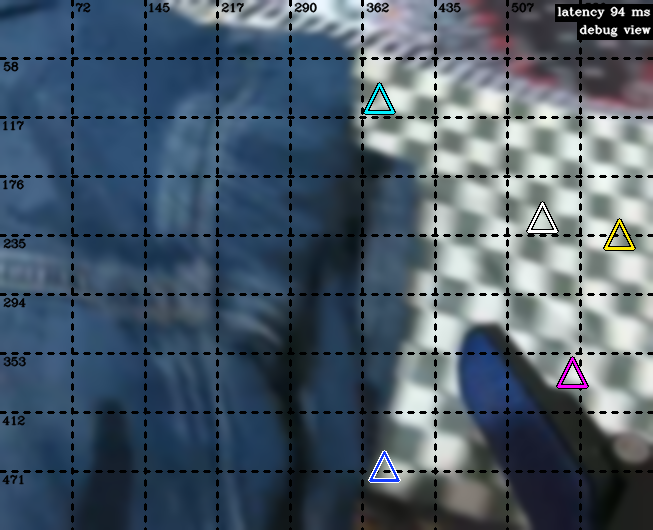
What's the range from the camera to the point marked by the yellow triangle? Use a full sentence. The depth of the point marked by the yellow triangle is 22.0 centimetres.
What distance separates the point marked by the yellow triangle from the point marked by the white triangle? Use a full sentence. A straight line from the point marked by the yellow triangle to the point marked by the white triangle would be 3.7 centimetres long.
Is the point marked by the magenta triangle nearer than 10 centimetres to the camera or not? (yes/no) no
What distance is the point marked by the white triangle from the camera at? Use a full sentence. The point marked by the white triangle sits 23.0 centimetres from the camera.
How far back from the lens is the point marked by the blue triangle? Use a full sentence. The point marked by the blue triangle has a depth from the camera of 20.6 centimetres.
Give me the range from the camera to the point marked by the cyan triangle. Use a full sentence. Measured from the camera, the point marked by the cyan triangle is 25.5 centimetres away.
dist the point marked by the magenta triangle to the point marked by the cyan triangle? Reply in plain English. Straight-line distance, the point marked by the magenta triangle to the point marked by the cyan triangle: 15.0 centimetres.
